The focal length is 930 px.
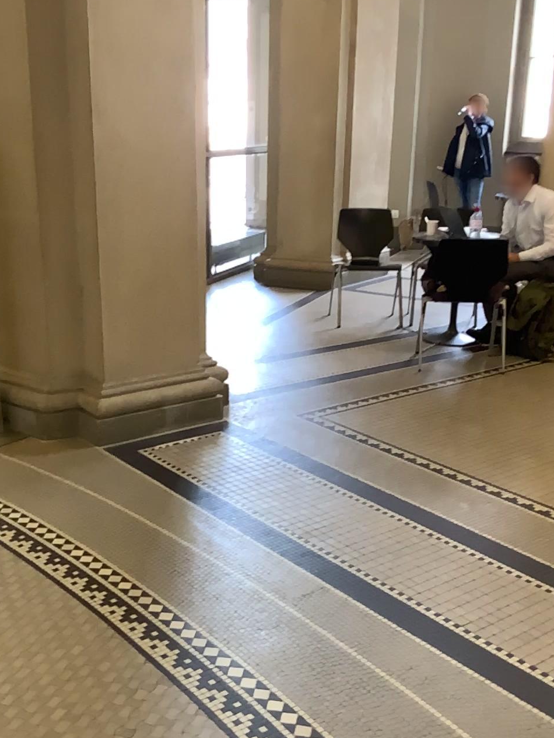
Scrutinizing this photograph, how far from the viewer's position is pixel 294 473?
4.07 meters

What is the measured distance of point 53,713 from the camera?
2.38 metres

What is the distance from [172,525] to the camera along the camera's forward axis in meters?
3.53

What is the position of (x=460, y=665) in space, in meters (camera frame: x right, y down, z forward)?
(0.53, 0.86, 2.66)

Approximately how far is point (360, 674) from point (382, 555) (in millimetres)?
763

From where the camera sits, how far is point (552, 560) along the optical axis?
331cm

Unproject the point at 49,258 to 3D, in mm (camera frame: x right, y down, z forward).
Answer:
(-1069, -517, 4386)

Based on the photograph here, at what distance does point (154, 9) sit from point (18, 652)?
2.79 meters

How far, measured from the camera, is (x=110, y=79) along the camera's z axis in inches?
164

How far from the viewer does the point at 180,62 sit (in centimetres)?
420

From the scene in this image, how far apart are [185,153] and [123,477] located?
1523mm

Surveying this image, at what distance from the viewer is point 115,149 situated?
4222 millimetres

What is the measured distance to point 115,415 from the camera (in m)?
4.50

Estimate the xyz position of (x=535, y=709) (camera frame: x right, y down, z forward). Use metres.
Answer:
(0.69, 0.91, 2.46)

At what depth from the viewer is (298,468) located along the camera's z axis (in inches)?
162

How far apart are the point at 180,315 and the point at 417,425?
1.31 metres
